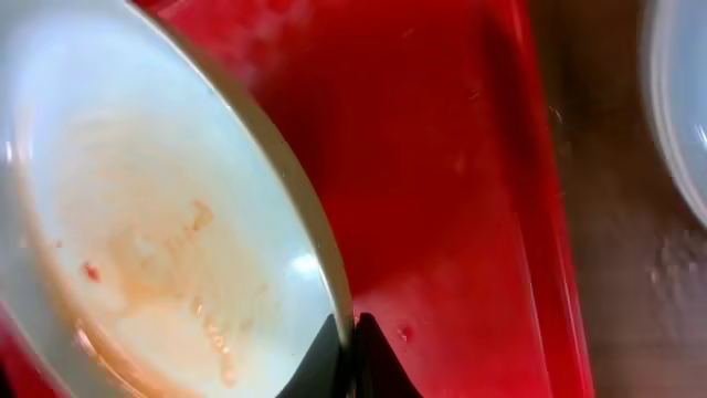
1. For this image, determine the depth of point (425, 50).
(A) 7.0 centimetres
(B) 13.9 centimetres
(B)
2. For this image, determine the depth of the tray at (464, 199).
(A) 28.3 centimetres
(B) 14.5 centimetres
(B)
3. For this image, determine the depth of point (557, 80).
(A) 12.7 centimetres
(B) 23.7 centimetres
(A)
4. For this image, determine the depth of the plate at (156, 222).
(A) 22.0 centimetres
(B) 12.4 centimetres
(B)
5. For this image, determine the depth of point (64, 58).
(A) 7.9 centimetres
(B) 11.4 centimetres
(B)
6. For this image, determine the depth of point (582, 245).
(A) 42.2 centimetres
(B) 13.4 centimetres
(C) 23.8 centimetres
(B)
